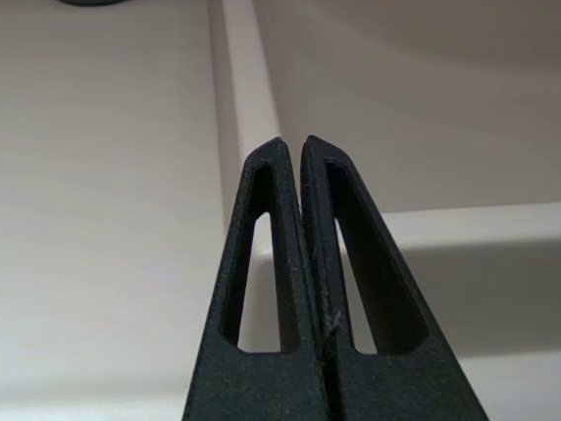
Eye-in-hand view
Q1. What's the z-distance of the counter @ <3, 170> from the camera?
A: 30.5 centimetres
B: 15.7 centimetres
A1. A

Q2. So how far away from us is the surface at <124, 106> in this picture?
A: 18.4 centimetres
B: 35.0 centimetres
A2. B

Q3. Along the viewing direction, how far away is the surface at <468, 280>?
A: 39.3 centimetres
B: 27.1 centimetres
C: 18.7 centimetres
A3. C

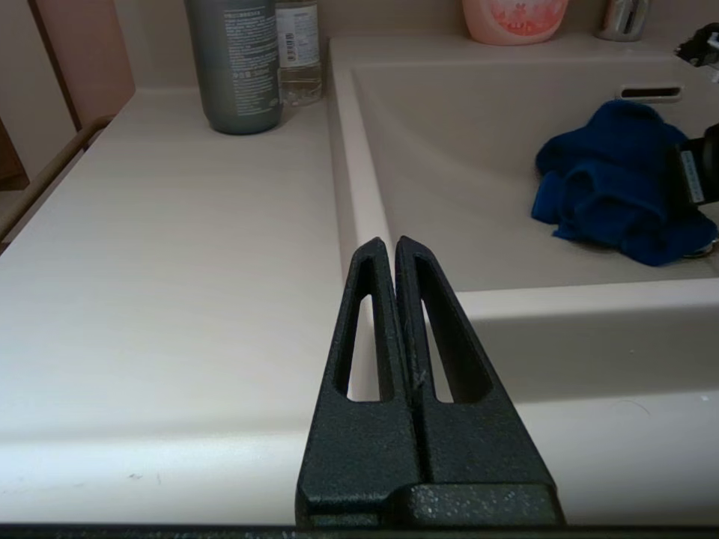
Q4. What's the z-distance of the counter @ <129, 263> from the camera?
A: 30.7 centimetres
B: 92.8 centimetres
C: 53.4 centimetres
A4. A

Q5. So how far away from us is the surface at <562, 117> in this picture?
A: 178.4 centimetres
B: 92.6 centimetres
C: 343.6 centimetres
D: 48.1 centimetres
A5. D

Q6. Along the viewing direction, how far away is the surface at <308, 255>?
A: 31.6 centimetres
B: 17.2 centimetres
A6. A

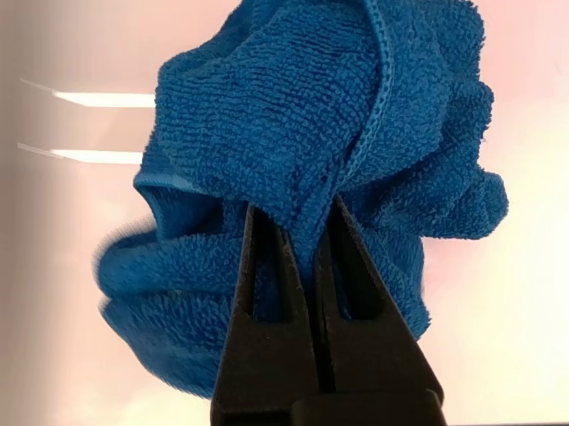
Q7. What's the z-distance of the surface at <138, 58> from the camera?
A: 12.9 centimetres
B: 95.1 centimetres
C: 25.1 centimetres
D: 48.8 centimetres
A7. C

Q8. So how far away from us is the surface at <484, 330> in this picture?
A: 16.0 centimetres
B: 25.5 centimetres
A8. B

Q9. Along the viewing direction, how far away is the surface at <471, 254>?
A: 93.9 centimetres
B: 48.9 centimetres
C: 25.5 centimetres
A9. C

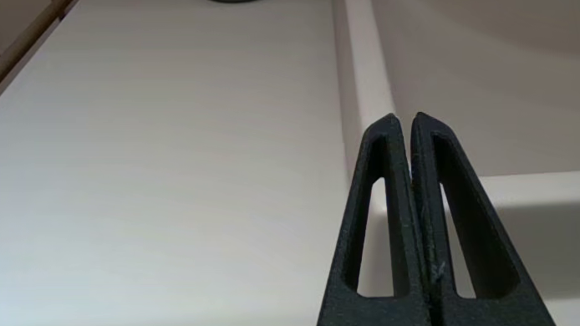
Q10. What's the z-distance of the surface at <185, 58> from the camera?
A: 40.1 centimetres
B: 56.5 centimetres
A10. A

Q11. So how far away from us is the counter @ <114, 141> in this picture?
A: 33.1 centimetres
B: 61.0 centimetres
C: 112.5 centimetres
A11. A

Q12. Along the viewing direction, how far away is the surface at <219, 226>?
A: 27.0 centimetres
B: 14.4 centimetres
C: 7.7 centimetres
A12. A

